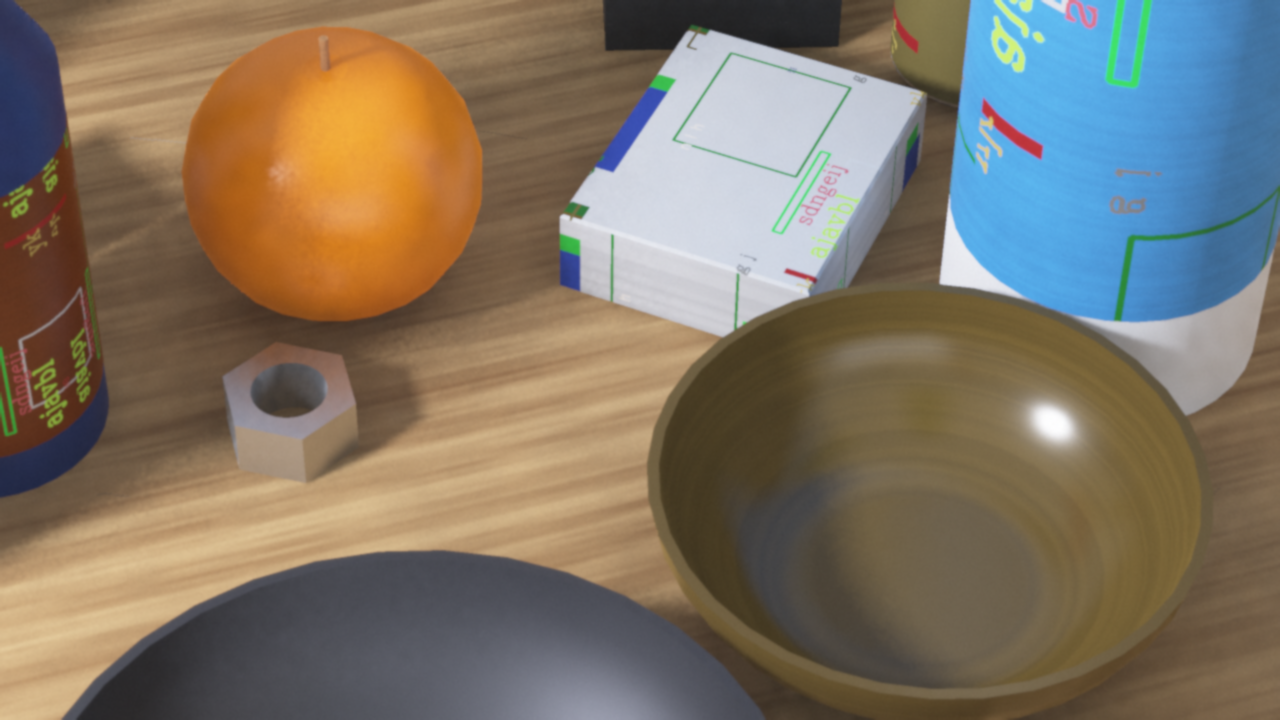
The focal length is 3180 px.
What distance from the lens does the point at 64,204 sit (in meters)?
0.79

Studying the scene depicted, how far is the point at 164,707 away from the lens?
746 millimetres

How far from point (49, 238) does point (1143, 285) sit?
0.28m

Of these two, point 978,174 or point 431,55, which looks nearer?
point 978,174

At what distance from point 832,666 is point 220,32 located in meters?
0.30

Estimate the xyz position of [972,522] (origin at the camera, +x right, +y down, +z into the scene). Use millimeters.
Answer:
(86, 42, 823)

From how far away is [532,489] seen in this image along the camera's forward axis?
0.83m

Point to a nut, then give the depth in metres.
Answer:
(290, 388), 0.849 metres

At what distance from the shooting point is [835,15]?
956 mm

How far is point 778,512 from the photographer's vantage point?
822mm

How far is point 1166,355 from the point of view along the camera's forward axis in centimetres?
83.6

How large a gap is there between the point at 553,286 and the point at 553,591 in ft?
0.49

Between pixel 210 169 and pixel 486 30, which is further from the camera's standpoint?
pixel 486 30

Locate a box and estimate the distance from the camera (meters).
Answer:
(740, 184), 0.879 meters

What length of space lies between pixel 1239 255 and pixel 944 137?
13.8cm

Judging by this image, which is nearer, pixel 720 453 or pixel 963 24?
pixel 720 453

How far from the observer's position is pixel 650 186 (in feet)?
2.88

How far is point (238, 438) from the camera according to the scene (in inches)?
32.64

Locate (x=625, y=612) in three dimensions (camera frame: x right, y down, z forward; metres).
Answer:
(-0.003, 0.060, 0.752)
